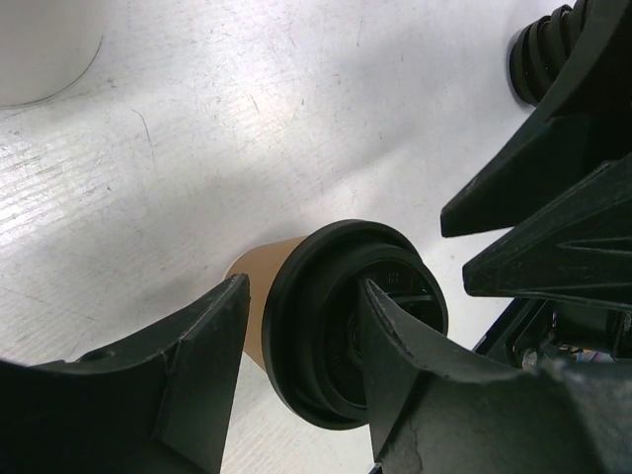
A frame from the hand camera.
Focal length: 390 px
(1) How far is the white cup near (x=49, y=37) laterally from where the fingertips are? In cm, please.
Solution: 11.6 cm left
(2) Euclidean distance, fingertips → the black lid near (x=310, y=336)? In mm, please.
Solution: 20 mm
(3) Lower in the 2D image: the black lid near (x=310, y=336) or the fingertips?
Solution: the black lid near (x=310, y=336)
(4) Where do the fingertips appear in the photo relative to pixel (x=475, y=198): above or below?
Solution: below
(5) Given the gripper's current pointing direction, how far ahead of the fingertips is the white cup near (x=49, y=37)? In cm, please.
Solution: 9.8 cm
